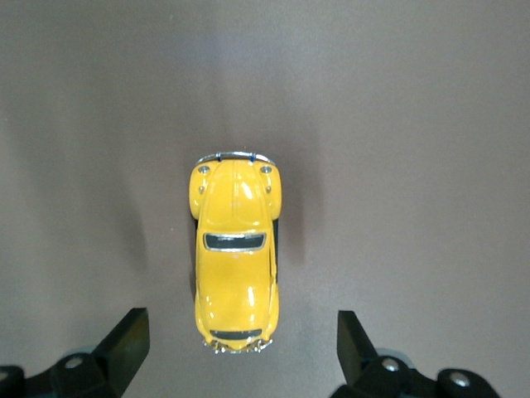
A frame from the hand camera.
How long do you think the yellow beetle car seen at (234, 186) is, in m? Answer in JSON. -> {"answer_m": 0.108}
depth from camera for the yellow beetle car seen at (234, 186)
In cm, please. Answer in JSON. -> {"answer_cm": 15.6}
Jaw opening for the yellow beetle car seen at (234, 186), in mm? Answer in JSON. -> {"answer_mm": 40}
